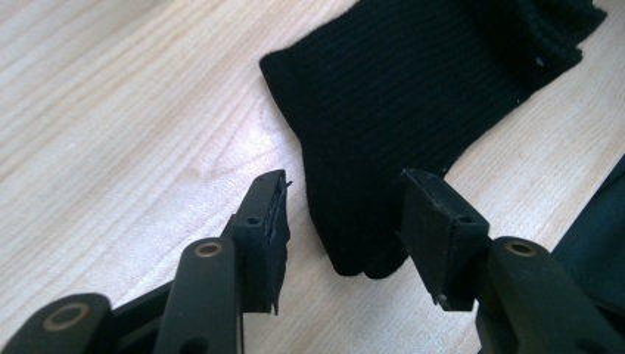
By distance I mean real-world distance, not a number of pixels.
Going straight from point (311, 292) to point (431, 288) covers 0.058 m.
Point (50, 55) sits 0.135 m from the camera.
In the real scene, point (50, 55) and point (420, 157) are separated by 0.161 m, point to point.
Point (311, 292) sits 0.127 m from the camera.
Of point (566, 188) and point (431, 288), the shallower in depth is point (431, 288).
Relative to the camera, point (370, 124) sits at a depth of 0.136 m.
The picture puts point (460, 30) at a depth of 0.153 m.
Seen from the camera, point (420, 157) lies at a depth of 0.128 m.
